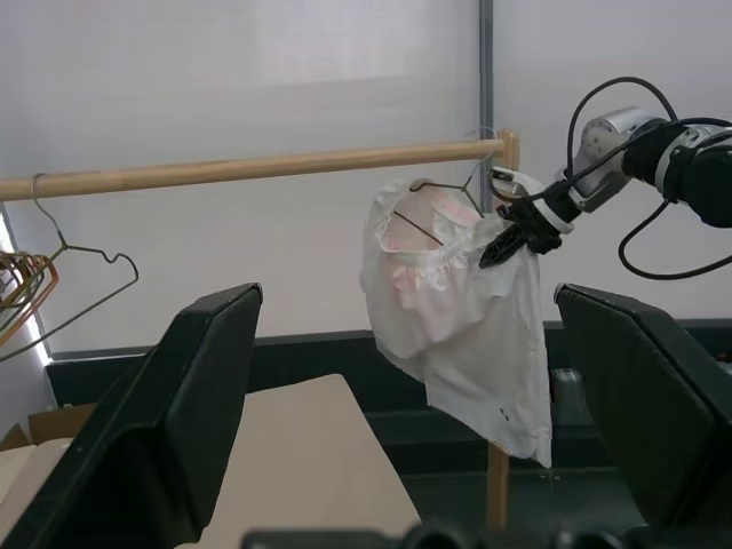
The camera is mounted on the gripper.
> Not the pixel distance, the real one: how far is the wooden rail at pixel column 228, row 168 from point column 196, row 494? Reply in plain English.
I get 58.7 centimeters.
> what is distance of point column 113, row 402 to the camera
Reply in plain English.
The camera is 6.7 centimeters from point column 113, row 402.
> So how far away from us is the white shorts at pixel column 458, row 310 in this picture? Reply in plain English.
Depth: 60.7 centimeters.
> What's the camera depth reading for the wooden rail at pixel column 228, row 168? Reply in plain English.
That's 61.0 centimeters.
